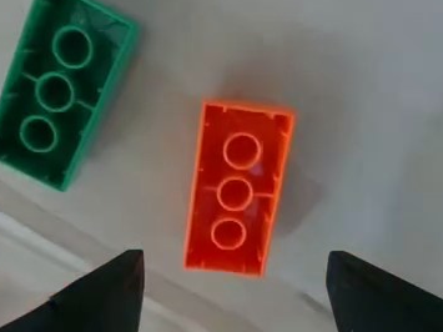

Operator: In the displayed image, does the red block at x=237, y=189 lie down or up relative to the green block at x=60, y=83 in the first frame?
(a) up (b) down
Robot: (b)
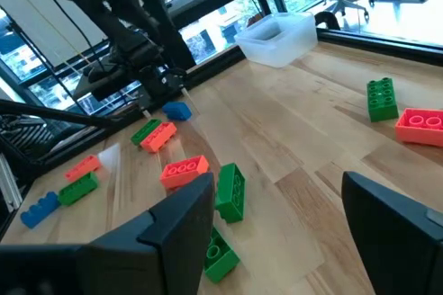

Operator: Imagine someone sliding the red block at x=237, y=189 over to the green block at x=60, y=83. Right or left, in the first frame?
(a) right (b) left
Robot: (b)
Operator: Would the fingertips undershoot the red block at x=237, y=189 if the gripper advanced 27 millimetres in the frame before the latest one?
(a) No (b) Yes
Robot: (b)
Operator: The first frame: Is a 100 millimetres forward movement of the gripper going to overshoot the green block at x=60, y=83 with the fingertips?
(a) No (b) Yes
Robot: (b)
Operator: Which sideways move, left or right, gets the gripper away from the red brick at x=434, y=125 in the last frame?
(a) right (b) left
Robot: (b)
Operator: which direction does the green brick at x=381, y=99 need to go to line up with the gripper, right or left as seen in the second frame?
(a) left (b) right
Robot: (a)
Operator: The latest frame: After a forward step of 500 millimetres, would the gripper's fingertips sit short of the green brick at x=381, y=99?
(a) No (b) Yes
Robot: (a)
